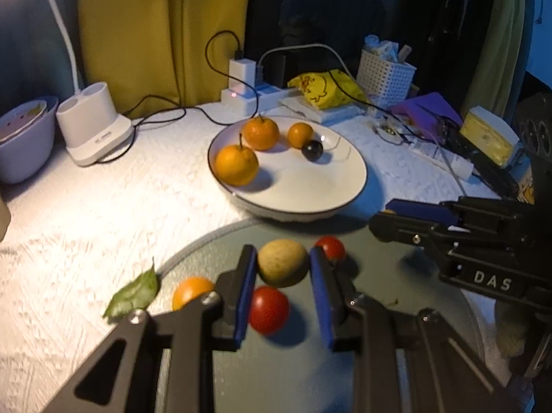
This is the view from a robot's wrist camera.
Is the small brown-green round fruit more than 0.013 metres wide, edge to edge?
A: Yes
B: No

A

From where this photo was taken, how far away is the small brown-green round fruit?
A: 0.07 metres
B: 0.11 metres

B

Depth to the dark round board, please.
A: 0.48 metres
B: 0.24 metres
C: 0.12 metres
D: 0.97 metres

C

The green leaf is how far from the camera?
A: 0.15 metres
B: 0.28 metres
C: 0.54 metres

A

